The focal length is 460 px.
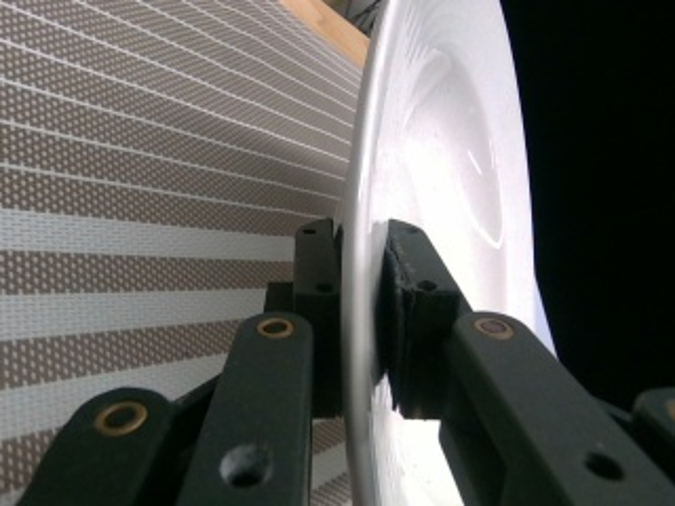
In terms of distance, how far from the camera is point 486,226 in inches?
8.57

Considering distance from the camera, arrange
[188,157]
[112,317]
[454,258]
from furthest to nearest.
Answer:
[454,258]
[188,157]
[112,317]

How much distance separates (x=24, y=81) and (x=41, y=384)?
0.281 feet

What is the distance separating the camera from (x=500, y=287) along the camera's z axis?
8.67 inches

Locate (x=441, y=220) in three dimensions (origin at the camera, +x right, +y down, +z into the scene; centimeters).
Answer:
(4.4, -1.4, 19.7)

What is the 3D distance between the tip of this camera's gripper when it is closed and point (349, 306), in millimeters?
32

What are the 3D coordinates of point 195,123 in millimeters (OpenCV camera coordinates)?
(-56, -51, 177)

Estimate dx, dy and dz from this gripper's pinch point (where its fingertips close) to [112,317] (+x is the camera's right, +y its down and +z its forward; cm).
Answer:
(-6.8, 1.7, 1.7)

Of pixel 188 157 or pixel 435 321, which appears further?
pixel 188 157

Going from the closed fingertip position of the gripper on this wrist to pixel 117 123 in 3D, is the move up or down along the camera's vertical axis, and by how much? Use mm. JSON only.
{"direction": "up", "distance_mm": 45}

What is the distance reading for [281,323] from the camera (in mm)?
76

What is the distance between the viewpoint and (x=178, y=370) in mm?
142

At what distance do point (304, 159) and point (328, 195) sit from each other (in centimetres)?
2.2

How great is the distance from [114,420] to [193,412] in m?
0.010

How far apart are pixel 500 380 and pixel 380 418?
0.028 m

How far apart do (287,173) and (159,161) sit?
7.1 centimetres

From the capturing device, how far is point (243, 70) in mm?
211

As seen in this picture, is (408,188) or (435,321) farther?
(408,188)

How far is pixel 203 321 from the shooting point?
0.155 meters

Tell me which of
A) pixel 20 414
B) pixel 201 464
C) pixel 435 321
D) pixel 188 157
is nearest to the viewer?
pixel 201 464

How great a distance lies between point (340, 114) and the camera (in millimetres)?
276

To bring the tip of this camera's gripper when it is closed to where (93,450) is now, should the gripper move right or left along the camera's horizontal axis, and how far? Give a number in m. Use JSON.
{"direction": "left", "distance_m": 0.031}

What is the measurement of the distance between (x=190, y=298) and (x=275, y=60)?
0.142 m

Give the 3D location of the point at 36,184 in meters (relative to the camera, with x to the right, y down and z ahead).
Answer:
(-0.083, -0.019, 0.121)

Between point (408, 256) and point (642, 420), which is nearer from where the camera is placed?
point (642, 420)

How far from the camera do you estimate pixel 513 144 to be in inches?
8.89

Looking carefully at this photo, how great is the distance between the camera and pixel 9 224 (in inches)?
4.45
